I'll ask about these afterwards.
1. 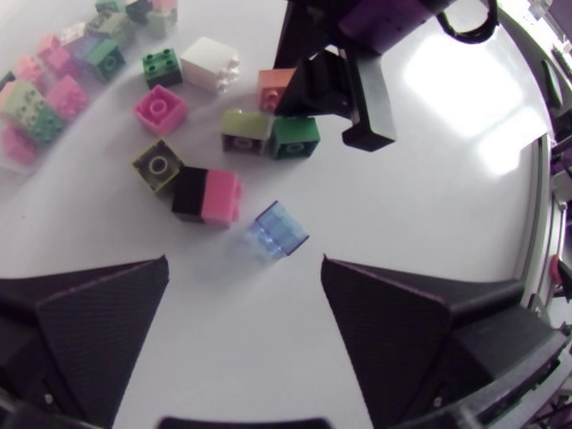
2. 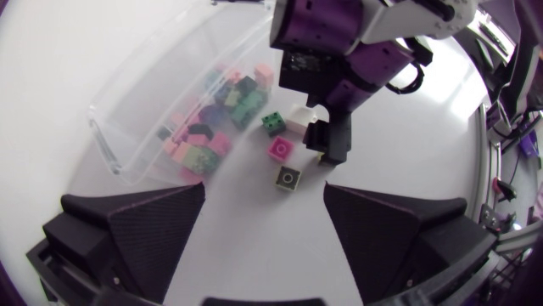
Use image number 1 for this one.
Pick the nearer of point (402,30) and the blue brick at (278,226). point (402,30)
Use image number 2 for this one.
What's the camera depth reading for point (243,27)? ~0.281 metres
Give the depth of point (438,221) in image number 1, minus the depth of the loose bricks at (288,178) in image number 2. -0.047 metres
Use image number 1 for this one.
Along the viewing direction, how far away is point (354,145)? ~0.126 metres
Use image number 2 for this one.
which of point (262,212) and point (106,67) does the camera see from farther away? point (106,67)
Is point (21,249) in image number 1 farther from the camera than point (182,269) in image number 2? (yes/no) no
